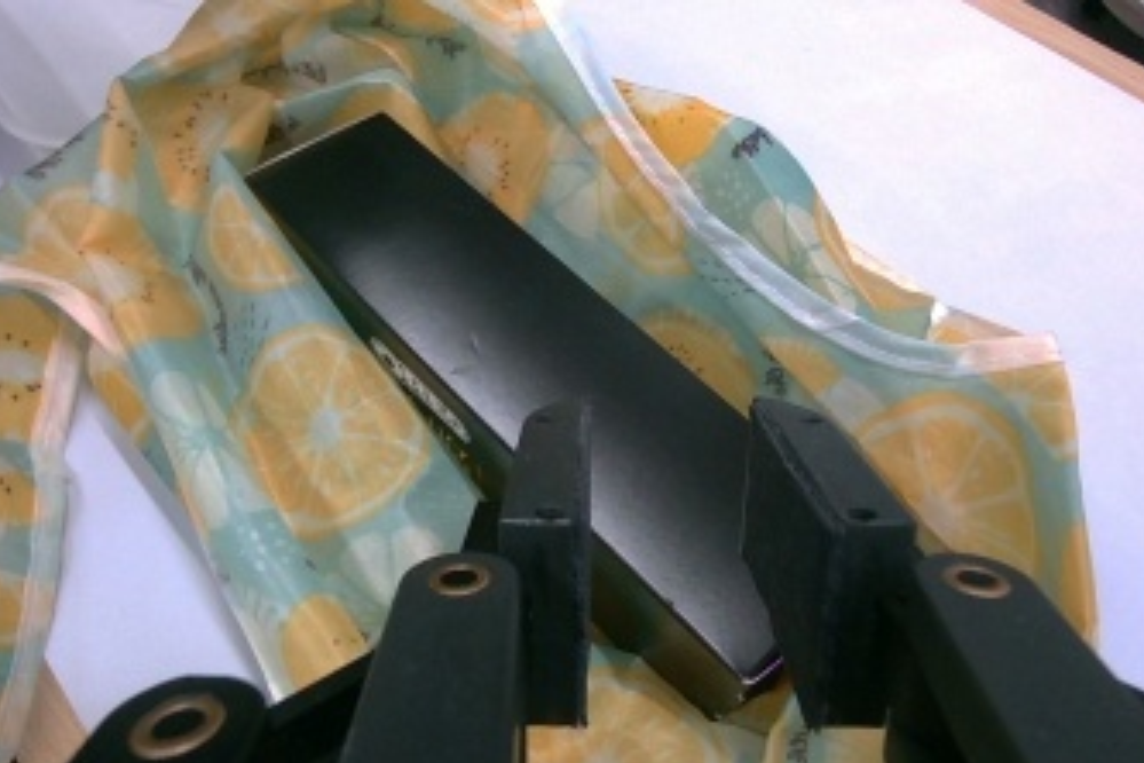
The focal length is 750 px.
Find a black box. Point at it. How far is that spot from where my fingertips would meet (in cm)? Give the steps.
Where the fingertips would meet: pixel (666, 455), depth ≈ 11.2 cm
Black box: pixel (499, 338), depth ≈ 18.3 cm
Forward = object depth − fingertip depth = 18.3 − 11.2 = 7.1 cm
Right of the fingertips ≈ -3.5 cm
Down from the fingertips ≈ -2.4 cm
Straight-line distance = √(forward² + right² + down²) = √(7.1² + (-3.5)² + (-2.4)²) = 8.3 cm
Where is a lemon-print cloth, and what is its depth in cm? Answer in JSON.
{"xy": [115, 283], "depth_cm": 18.6}
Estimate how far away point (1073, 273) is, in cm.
29.6
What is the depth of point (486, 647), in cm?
6.1
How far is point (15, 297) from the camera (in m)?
0.21
